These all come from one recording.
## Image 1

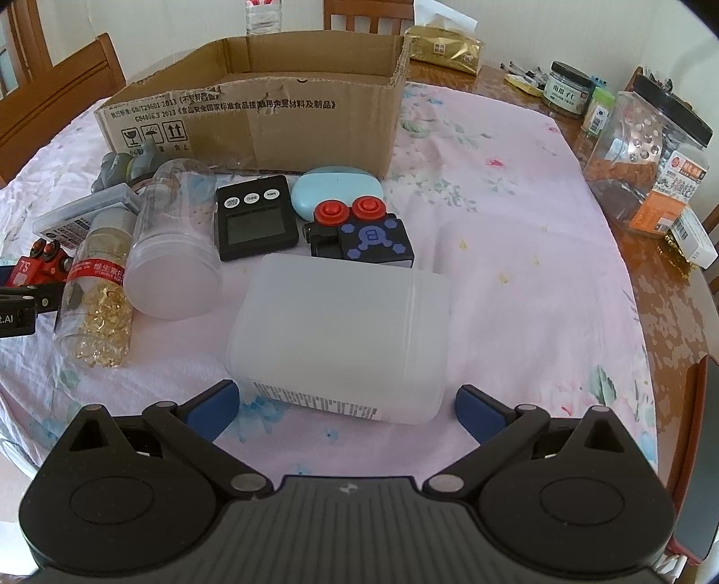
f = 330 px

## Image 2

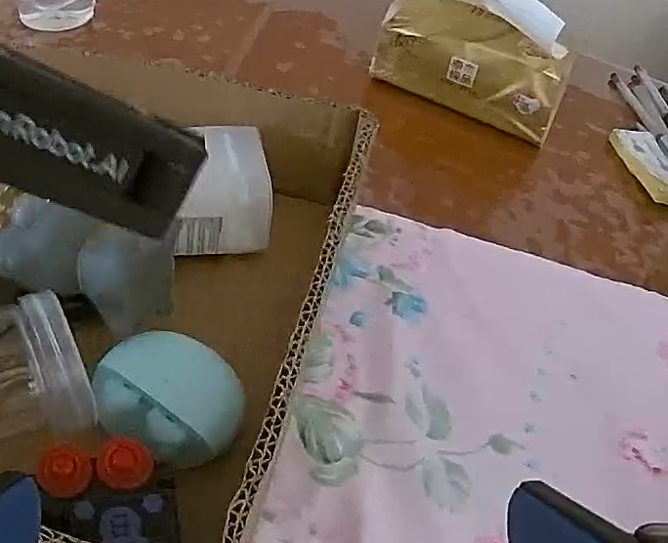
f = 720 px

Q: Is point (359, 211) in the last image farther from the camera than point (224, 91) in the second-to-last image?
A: Yes.
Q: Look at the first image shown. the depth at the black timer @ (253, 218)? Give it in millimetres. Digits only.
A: 202
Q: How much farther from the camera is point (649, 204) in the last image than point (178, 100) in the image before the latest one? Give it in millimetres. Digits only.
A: 284
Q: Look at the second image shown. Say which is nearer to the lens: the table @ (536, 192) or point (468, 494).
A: point (468, 494)
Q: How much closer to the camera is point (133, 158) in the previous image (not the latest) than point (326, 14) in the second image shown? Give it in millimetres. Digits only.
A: 370
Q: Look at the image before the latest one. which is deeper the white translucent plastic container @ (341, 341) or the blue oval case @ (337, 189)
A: blue oval case
